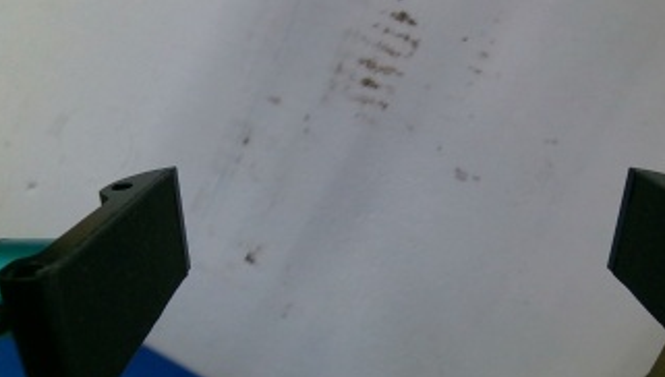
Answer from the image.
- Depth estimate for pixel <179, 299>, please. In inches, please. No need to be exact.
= 12
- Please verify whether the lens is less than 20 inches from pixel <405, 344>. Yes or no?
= yes
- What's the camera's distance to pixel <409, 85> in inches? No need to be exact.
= 11
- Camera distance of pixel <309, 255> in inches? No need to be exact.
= 12
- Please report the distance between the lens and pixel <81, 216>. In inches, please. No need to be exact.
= 12
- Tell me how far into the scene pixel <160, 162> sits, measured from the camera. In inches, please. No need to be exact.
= 12
